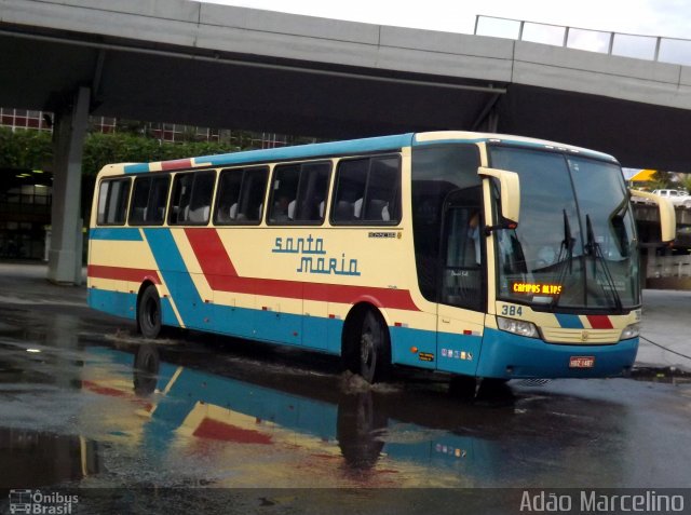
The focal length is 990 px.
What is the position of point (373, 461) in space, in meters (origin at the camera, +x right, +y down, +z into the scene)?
(0.23, 1.70, 8.28)

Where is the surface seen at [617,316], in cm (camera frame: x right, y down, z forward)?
(314, 69, 1148)

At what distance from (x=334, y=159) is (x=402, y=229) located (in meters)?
1.85

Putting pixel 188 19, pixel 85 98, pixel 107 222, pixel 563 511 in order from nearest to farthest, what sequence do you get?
pixel 563 511, pixel 107 222, pixel 188 19, pixel 85 98

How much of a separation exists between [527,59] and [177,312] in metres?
14.1

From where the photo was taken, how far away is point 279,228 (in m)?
14.5

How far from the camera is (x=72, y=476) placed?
7207mm

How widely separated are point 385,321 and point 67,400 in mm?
4017

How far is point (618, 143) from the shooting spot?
3541cm

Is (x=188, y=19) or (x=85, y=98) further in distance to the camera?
(x=85, y=98)

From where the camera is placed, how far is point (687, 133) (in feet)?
110

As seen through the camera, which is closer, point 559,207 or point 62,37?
point 559,207

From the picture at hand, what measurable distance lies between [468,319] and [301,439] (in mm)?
3006

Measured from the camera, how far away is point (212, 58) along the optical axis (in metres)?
26.2

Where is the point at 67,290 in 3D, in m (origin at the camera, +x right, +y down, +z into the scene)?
(-8.03, 0.97, 28.70)

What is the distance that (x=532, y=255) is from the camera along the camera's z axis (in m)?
11.1

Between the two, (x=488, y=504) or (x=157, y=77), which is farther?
(x=157, y=77)

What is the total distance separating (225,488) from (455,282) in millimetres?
5121

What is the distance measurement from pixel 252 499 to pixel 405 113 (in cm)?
2627

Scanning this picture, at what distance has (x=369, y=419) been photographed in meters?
10.3

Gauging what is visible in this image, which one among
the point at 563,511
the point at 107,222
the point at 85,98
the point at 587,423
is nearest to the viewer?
the point at 563,511

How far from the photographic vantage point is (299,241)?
14.0m

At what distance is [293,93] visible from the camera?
3061 centimetres
